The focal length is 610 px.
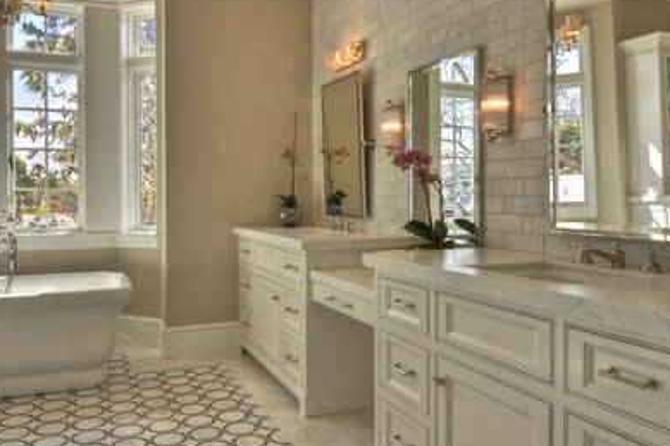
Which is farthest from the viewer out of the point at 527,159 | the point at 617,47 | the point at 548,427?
the point at 527,159

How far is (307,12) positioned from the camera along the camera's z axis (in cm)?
481

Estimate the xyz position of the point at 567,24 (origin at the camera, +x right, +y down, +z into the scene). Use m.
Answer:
(0.89, -0.76, 2.34)

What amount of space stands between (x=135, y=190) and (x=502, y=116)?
11.1 ft

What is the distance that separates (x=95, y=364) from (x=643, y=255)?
3175 millimetres

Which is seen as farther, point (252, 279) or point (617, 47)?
point (252, 279)

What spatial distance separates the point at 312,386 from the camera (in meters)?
3.40

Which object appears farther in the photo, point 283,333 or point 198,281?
point 198,281

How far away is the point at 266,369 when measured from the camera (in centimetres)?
421

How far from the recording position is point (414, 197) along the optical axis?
345cm

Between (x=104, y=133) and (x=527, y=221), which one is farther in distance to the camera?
(x=104, y=133)

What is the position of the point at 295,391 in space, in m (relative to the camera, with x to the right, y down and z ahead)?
(-0.23, 0.96, 3.54)

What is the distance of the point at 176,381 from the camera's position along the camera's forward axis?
4.02 metres

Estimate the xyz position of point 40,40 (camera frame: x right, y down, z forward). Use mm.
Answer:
(-2396, -1486, 4855)

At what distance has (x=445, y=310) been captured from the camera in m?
2.10

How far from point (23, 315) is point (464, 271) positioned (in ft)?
9.22

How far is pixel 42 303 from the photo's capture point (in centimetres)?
360

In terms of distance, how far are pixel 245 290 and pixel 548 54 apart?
282 cm

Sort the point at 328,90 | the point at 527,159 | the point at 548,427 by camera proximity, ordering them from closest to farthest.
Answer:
the point at 548,427 < the point at 527,159 < the point at 328,90

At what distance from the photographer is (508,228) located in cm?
274

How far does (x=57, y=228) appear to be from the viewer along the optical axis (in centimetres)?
492

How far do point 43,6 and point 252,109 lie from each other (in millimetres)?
1663

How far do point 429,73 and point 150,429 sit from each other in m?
2.39
